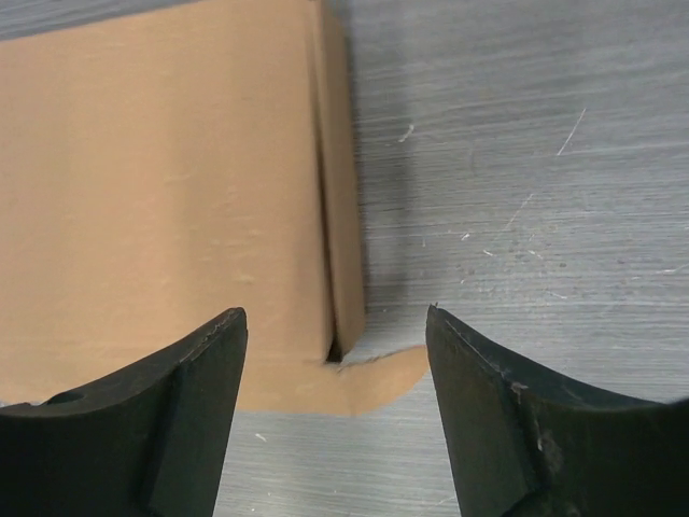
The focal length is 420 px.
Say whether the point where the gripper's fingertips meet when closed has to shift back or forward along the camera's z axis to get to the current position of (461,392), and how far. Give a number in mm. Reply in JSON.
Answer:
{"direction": "back", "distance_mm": 42}

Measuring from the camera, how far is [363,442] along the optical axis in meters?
0.31

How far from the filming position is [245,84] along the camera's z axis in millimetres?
213

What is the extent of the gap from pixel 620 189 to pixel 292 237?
0.624 feet

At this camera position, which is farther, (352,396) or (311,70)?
(352,396)

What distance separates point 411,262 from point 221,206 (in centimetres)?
12.5

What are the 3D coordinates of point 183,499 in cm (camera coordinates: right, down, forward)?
(-3.4, 5.1, 9.1)

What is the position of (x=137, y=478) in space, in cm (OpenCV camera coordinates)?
(-3.5, 3.7, 7.2)

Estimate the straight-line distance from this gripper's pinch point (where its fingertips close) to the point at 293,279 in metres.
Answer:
0.07

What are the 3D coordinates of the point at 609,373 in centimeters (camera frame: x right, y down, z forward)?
(17.0, 6.9, 26.3)

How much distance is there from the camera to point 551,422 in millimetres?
61

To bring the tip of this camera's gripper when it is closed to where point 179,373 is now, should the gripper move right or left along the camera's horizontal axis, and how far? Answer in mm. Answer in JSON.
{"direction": "left", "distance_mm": 32}

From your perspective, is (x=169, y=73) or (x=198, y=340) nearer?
(x=198, y=340)

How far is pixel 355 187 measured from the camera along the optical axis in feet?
0.88

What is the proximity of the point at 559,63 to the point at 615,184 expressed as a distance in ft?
0.25

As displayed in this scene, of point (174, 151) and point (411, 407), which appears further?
point (411, 407)

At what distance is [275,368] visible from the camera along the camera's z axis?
223 mm

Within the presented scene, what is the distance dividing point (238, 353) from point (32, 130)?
0.696 ft

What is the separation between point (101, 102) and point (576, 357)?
0.32 m

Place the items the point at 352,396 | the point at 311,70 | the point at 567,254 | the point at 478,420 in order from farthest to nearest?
the point at 567,254 → the point at 352,396 → the point at 311,70 → the point at 478,420

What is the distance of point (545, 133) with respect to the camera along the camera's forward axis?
0.24 metres

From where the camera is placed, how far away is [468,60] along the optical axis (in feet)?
0.80

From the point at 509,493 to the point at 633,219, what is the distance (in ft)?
0.74

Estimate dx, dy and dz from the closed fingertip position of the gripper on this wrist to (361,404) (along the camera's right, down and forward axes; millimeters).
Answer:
(15, 60, 83)

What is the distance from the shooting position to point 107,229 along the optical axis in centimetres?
24.8

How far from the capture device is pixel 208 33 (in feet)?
0.70

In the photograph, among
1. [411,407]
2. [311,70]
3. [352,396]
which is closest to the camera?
[311,70]
